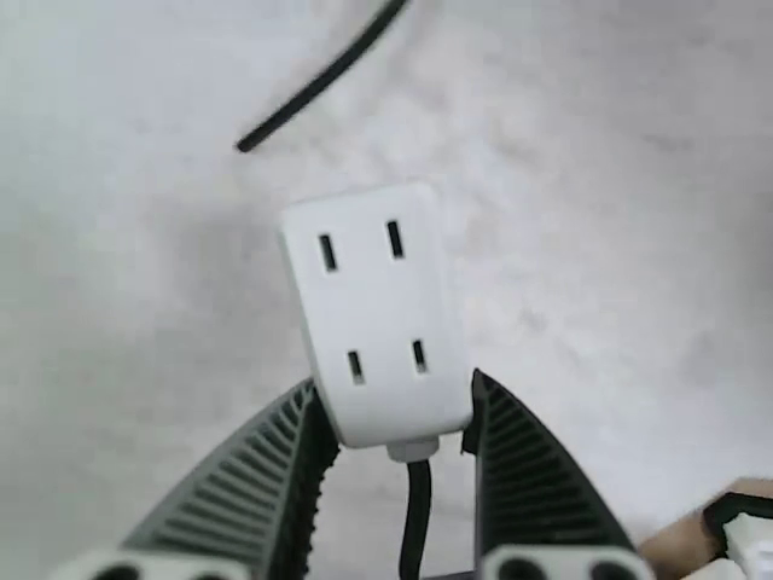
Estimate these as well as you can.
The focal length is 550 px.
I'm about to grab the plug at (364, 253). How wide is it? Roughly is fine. Side to side, the width of the plug at (364, 253) is about 3 cm.
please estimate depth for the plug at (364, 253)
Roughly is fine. The camera is separated from the plug at (364, 253) by 9 cm.
